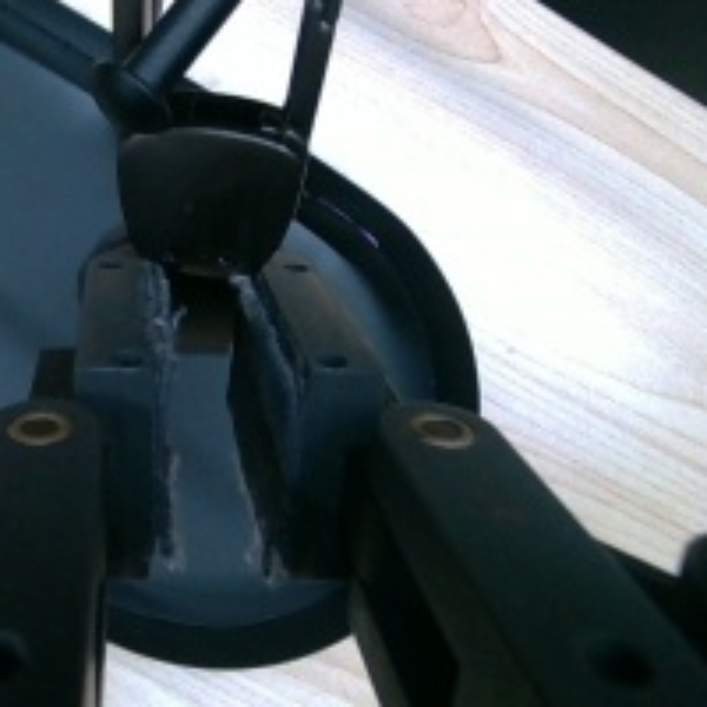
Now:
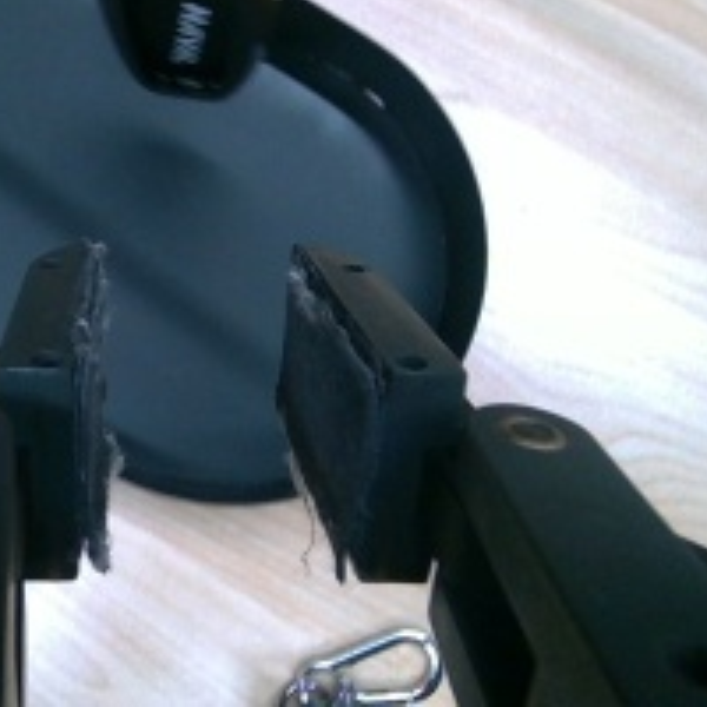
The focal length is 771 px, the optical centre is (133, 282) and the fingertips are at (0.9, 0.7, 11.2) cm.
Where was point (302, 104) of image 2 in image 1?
[300, 244]
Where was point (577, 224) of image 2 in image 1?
[560, 362]
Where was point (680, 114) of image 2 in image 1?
[663, 256]
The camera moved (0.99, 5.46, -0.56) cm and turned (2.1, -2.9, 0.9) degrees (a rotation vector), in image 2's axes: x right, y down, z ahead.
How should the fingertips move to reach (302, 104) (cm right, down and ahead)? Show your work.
Same point in image 1: (300, 244)
Lens distortion: small
Corrected for the turn = (300, 244) rotated by (-2.1, 2.9, -0.9) degrees = (341, 269)
Shift in y = 269 - 104 = 165 px
Pixels from centre = 269 - 282 = -13 px
Depth = (focal length × move down - pixels from centre × move ahead) / shift = (771 × 5.46 - (-13) × (-0.56)) / 165 = (4209.66 - 7.28) / 165 = 4202.38 / 165 = 25.5 cm
Right of the camera = (x - centre x) × depth / focal length = (302 - 133) × 25.5 / 771 = 5.6 cm
Down from the camera = (y - centre y) × depth / focal length = (104 - 282) × 25.5 / 771 = -5.9 cm
Offset = (right, down, depth) - fingertips = (5.6, -5.9, 25.5) - (0.9, 0.7, 11.2) = (4.7, -6.6, 14.3) cm
If I closed now, would that point be between the fingertips? no
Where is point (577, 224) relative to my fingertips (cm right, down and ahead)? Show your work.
Same point in image 1: (560, 362)
Lens distortion: small
Corrected for the turn = (560, 362) rotated by (-2.1, 2.9, -0.9) degrees = (616, 386)
Shift in y = 386 - 224 = 162 px
Pixels from centre = 386 - 282 = 104 px
Depth = (focal length × move down - pixels from centre × move ahead) / shift = (771 × 5.46 - 104 × (-0.56)) / 162 = (4209.66 - (-58.24)) / 162 = 4267.9 / 162 = 26.3 cm
Right of the camera ≈ 15.3 cm
Down from the camera ≈ -2.0 cm
Offset = (right, down, depth) - fingertips = (15.3, -2.0, 26.3) - (0.9, 0.7, 11.2) = (14.4, -2.7, 15.1) cm
If I closed now, would that point be between the fingertips? no
